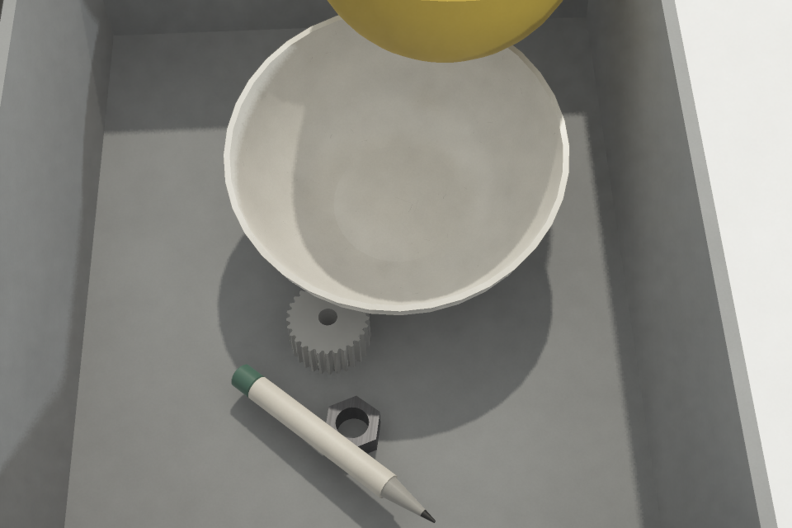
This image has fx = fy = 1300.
Prompt: Let me know the depth of the nut at column 359, row 412. Measure in cm. Answer in JSON.
Response: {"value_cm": 64.9}

Prompt: Let me know the depth of the marker at column 325, row 439. Measure in cm. Answer in JSON.
Response: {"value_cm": 62.3}

Prompt: Let me know the depth of the point at column 718, row 390. Measure in cm. Answer in JSON.
Response: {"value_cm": 50.2}

